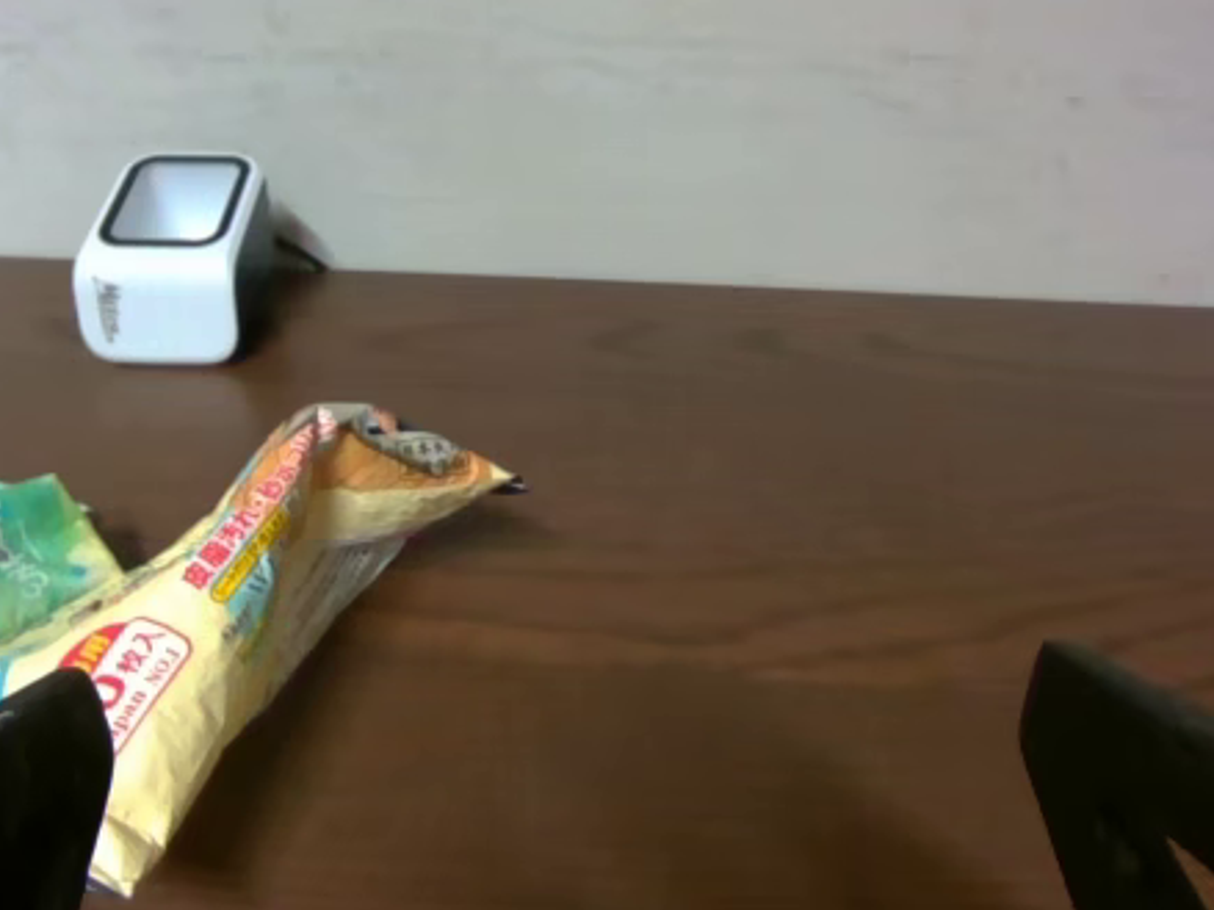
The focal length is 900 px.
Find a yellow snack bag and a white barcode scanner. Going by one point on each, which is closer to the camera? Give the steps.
Yellow snack bag: at (189, 643), depth ≈ 23.3 cm
White barcode scanner: at (178, 247), depth ≈ 47.8 cm
Depths: 23.3 < 47.8
Closer to the camera: yellow snack bag
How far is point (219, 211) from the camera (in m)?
0.51
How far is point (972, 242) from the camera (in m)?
0.58
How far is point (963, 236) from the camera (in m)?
0.58
